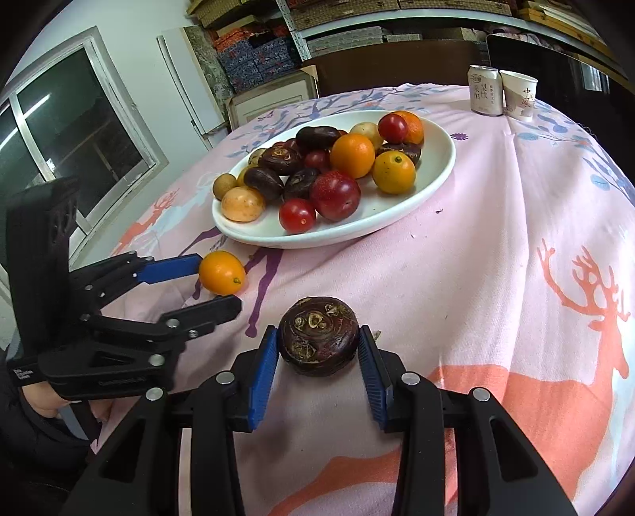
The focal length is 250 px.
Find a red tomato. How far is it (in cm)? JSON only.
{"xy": [296, 215], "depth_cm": 18.1}
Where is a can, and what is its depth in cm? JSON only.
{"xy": [479, 101], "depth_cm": 27.3}
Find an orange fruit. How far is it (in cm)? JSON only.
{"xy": [353, 151], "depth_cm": 16.9}
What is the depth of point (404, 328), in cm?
12.7
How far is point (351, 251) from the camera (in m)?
0.172
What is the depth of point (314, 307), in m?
0.118
